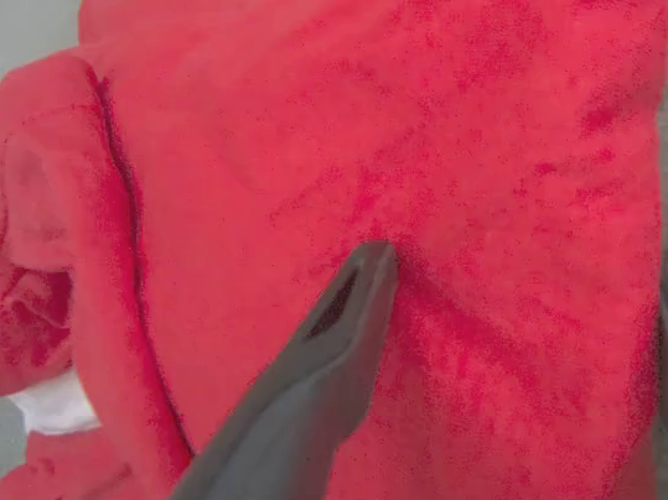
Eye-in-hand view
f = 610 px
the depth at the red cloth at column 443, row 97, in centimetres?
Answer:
Around 10.6 centimetres.
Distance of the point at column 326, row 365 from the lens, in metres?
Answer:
Around 0.082 metres.
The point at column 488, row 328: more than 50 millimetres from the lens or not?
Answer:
Yes.
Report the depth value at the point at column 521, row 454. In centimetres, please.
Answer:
Around 9.8 centimetres.
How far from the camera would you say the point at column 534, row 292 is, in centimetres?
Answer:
Around 9.6 centimetres.
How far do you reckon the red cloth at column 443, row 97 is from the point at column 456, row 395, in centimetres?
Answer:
Around 5.3 centimetres.
